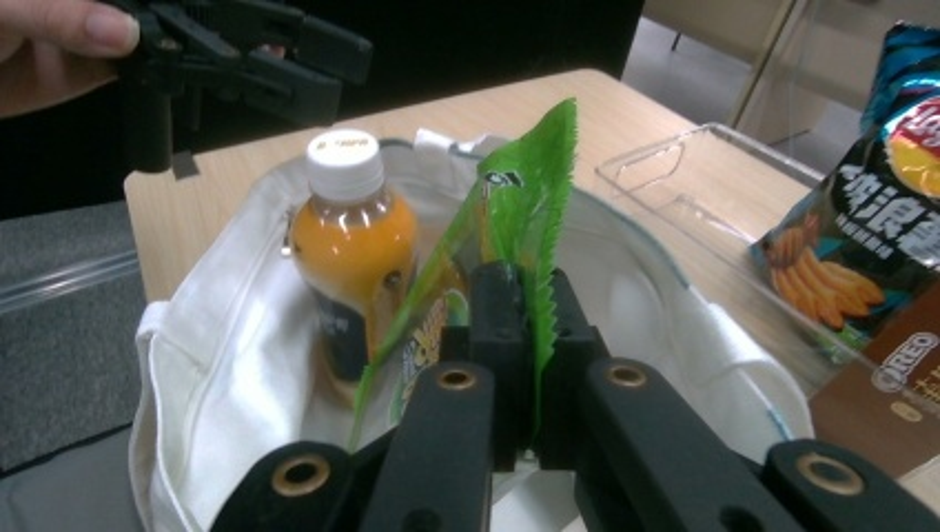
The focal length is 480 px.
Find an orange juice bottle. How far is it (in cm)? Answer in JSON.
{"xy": [353, 227], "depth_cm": 20.7}
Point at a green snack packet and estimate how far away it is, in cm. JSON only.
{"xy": [504, 227], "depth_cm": 11.3}
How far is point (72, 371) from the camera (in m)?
1.034
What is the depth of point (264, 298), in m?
0.270
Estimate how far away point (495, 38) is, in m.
1.435
